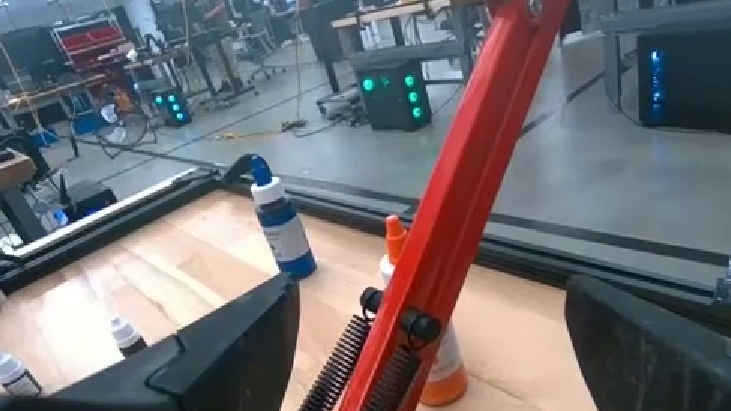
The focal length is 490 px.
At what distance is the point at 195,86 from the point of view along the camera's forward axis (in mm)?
4354

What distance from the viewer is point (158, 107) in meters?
4.255

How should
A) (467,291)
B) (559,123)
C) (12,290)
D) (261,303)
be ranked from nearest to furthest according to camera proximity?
(261,303) < (467,291) < (12,290) < (559,123)

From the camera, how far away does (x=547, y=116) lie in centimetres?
313.3

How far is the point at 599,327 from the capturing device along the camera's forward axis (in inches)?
3.45

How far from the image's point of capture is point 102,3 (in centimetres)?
392.9

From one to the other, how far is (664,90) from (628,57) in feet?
1.806

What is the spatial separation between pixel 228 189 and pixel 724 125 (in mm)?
2580

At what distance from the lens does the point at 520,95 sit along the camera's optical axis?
0.400 feet

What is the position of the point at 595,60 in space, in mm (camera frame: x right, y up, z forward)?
(1863, 1173, 3872)

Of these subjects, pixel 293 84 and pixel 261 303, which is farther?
pixel 293 84

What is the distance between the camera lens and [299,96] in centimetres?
429.9

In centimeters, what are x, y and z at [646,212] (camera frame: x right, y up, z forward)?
(113.8, -2.7, 190.4)

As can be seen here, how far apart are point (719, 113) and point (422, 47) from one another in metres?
1.868

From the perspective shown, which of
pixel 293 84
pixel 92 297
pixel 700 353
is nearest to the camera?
pixel 700 353

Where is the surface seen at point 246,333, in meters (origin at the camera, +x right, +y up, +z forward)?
(-0.019, -0.021, 0.078)

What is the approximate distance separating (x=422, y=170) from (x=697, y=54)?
59.22 inches

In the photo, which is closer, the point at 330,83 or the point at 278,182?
the point at 278,182

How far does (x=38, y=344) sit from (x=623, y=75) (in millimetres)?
3329

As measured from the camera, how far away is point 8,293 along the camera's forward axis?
0.634m

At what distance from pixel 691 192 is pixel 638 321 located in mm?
2275

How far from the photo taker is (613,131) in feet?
8.797

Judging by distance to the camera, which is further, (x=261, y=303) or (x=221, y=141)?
(x=221, y=141)
